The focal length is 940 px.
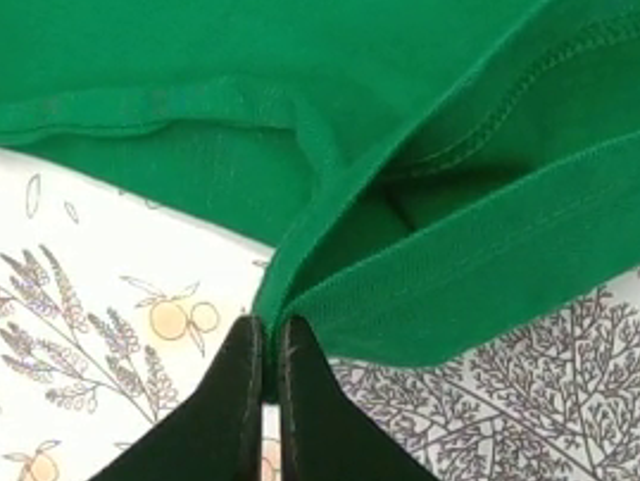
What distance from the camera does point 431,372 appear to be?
24.4 centimetres

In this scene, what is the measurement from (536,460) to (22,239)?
156 millimetres

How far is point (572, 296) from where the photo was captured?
212mm

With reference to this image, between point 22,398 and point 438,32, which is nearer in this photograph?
point 438,32

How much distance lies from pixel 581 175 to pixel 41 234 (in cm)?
15.6

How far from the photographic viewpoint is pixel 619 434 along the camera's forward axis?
0.234 metres

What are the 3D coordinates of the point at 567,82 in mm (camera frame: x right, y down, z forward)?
(57, -37, 218)

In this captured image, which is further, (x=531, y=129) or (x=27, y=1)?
(x=27, y=1)

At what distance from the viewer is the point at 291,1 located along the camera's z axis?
0.817 ft

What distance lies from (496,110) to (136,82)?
4.04 inches

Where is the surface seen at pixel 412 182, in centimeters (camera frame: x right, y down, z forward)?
(2.2, -1.4, 22.3)

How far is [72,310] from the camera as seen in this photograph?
0.269 m

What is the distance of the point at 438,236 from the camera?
188 mm

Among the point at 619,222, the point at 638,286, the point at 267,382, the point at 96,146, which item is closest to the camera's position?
the point at 267,382

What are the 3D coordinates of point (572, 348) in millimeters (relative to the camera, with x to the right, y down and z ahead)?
(63, 27, 236)

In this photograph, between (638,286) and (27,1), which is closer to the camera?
(638,286)

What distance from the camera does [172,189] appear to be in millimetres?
254

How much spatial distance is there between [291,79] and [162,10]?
0.141 feet

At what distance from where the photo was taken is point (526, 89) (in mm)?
218

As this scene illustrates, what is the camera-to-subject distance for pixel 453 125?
215 mm

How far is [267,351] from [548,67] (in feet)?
0.389

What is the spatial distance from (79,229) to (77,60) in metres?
0.049

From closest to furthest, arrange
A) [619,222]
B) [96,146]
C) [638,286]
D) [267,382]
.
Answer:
[267,382]
[619,222]
[638,286]
[96,146]
